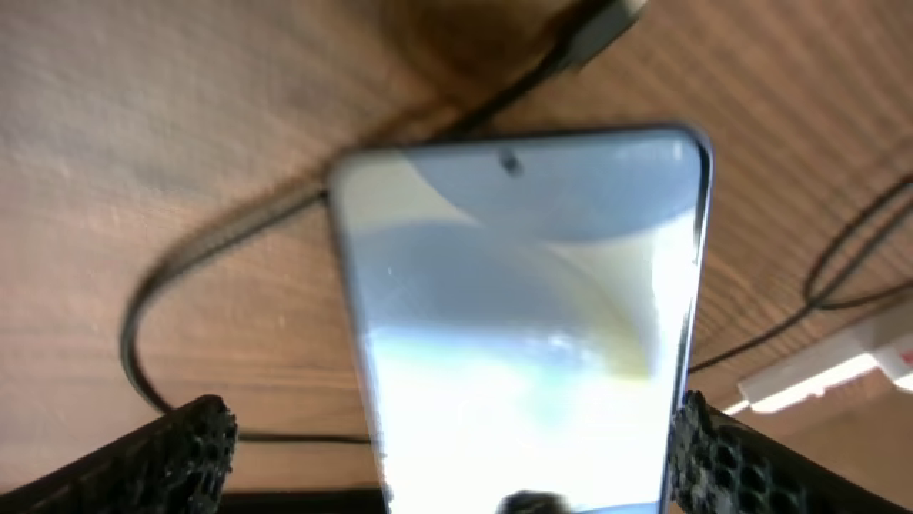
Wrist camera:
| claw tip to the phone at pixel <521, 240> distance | 4 cm |
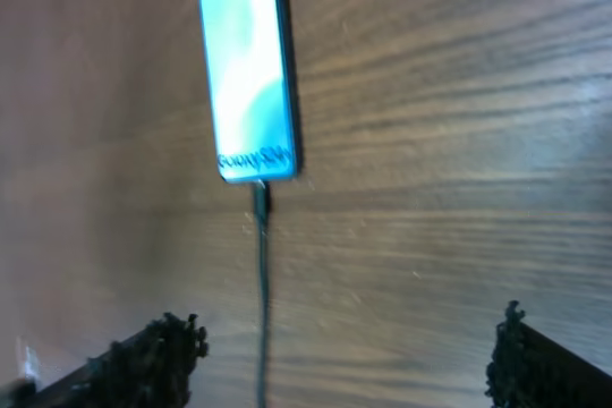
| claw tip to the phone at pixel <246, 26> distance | 20 cm |
